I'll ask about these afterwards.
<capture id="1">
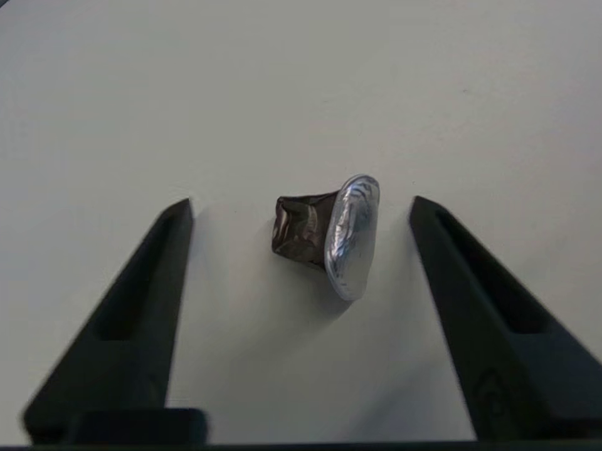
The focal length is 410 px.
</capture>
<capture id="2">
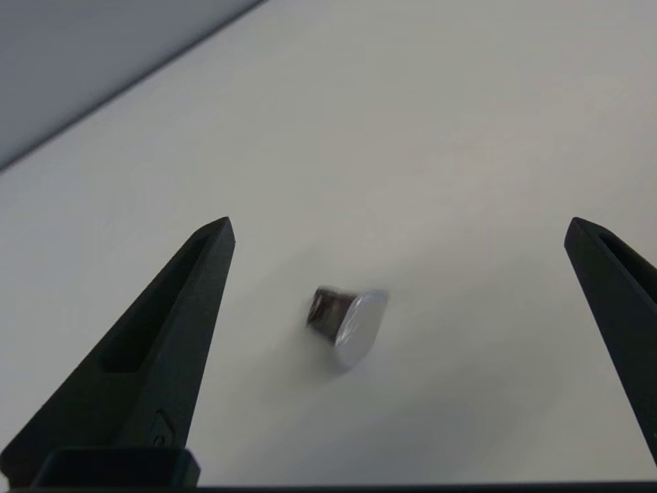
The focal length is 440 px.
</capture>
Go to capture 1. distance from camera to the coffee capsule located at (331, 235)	10.8 cm
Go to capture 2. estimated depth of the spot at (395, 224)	21.3 cm
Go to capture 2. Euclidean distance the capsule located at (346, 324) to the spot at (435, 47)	14.8 cm
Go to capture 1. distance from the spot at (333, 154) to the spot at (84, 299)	10.2 cm
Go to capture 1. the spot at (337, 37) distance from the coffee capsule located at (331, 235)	8.4 cm
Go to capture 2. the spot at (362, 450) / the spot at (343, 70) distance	18.7 cm
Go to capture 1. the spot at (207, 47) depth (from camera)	15.3 cm
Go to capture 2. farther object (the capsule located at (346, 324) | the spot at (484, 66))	the spot at (484, 66)
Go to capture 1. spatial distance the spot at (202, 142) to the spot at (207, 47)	3.8 cm
